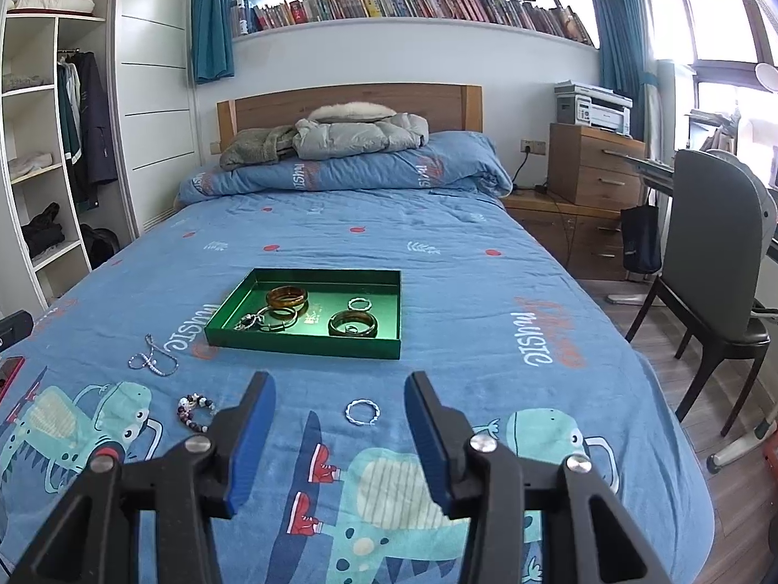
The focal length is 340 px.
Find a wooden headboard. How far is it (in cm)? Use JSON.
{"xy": [450, 106], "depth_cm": 158.8}
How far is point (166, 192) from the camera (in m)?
1.73
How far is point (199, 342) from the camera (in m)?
0.51
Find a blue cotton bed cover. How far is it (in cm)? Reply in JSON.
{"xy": [340, 544], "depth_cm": 24.1}
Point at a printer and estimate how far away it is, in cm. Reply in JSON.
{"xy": [581, 104], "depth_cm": 122.1}
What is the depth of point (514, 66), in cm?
143.5
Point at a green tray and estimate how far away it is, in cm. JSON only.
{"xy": [331, 288], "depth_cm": 65.0}
